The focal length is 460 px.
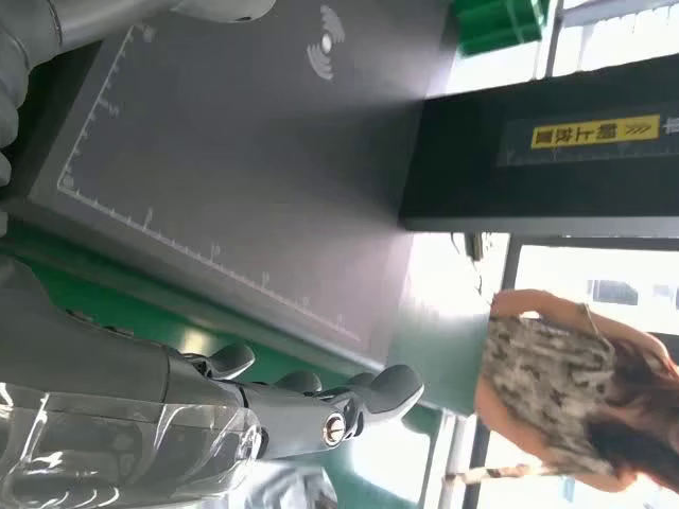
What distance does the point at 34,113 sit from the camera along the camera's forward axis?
9.04 inches

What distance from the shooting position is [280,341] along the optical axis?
0.40 metres

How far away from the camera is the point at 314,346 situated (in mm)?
406

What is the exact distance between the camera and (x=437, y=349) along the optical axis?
26.29 inches

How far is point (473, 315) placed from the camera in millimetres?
784
